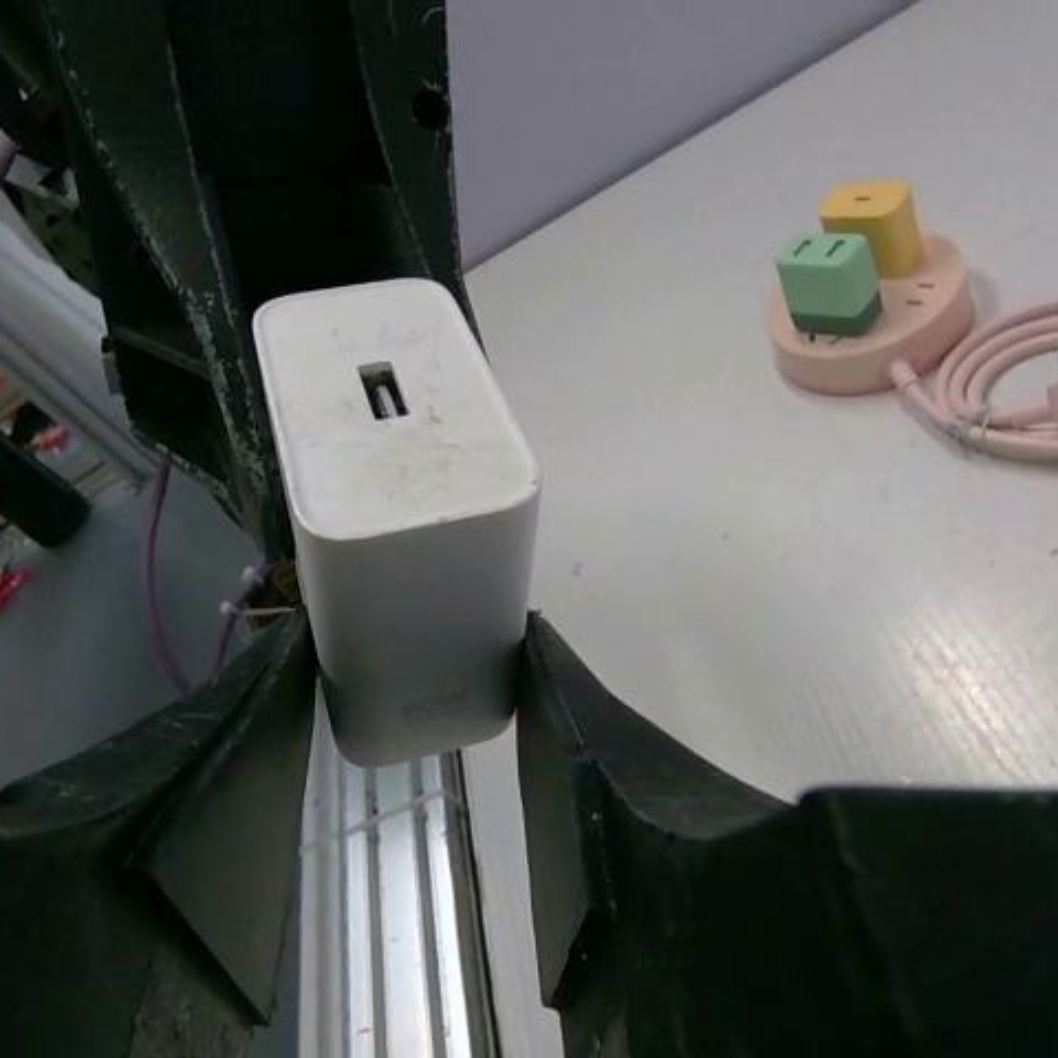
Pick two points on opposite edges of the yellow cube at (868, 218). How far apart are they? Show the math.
Physical size ≈ 4.9 cm
Edge pixels: (861, 183), (881, 276)
Apparent size = √((881 - 861)² + (276 - 183)²) = 95 px
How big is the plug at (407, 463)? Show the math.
Physical size ≈ 7.3 cm
Edge pixels: (374, 285), (460, 746)
Apparent size = √((460 - 374)² + (746 - 285)²) = 469 px
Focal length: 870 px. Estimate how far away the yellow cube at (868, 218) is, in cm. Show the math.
Depth = focal length × physical size / apparent size = 870 × 4.9 / 95 = 44.9 cm
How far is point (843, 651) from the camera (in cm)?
37.7
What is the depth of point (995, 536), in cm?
37.2
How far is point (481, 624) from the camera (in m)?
0.117
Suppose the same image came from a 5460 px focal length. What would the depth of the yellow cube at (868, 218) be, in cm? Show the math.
Depth = focal length × physical size / apparent size = 5460 × 4.9 / 95 = 281.6 cm
